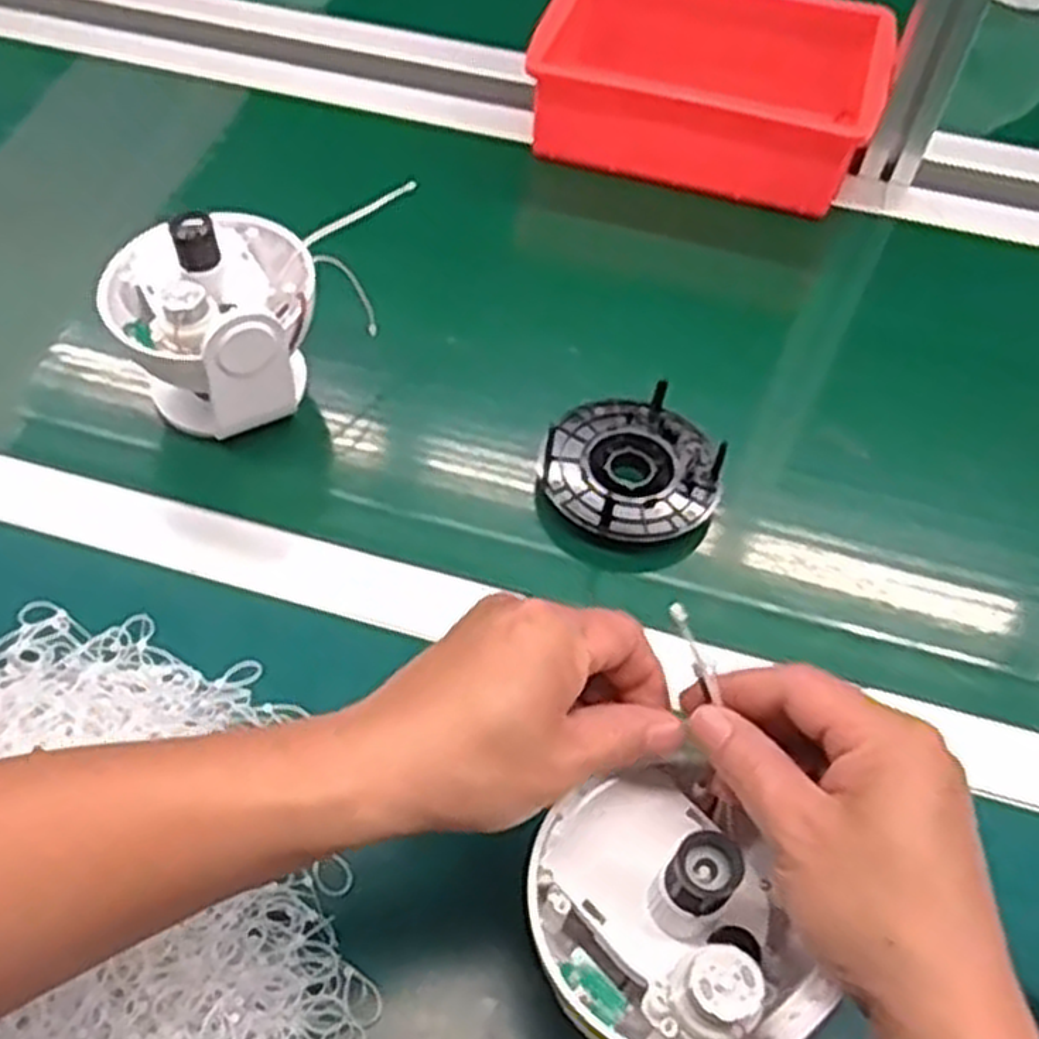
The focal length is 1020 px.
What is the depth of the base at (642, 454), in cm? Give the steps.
Endpoints: (540, 463), (724, 462)
Actual size ≈ 10.7 cm
Size in pixels = sqrt((724 - 540)^2 + (463 - 462)^2) = 184 px
Distance from the camera = focal length * actual size / size in pixels = 1020 * 10.7 / 184 = 59.3 cm
